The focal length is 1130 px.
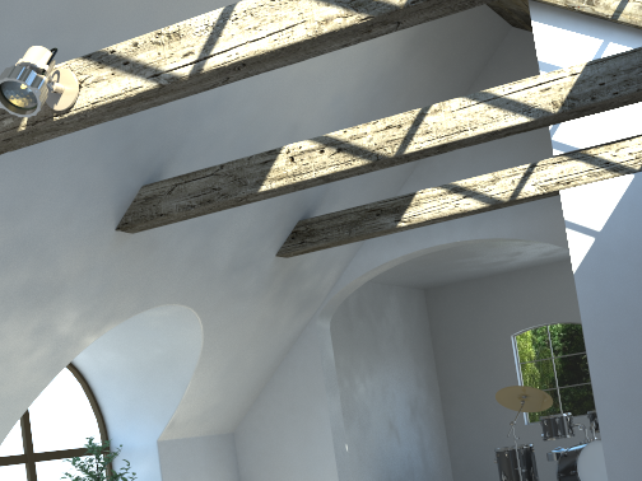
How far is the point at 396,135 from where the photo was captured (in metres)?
6.37

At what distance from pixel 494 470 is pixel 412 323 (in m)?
2.22

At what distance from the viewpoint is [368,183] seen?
30.8 ft

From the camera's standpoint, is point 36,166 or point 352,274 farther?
point 352,274

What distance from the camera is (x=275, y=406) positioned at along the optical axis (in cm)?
1029

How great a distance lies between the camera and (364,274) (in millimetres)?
10019

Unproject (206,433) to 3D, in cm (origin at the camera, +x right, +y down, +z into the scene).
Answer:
(-102, 172, 1007)

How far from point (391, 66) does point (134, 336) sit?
292 centimetres

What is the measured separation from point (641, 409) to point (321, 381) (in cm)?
339

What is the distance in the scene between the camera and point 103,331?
309 inches

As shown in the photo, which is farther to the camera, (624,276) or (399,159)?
(624,276)

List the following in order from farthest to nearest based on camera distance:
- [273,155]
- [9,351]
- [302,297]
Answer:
1. [302,297]
2. [9,351]
3. [273,155]

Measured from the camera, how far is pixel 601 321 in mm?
7678

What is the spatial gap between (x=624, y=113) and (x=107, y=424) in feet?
16.4

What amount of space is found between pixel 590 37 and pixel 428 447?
25.0 feet

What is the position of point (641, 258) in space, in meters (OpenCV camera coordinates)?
(2.18, 0.12, 7.59)

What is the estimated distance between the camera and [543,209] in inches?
365

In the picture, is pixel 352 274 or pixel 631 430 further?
pixel 352 274

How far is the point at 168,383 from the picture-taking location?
9.32 metres

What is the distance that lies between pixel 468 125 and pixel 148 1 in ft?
6.01

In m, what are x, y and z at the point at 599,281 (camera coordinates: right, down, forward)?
(1.92, 0.28, 7.71)

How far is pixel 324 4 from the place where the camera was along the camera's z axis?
436cm

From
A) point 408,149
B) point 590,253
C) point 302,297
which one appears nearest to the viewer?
point 408,149
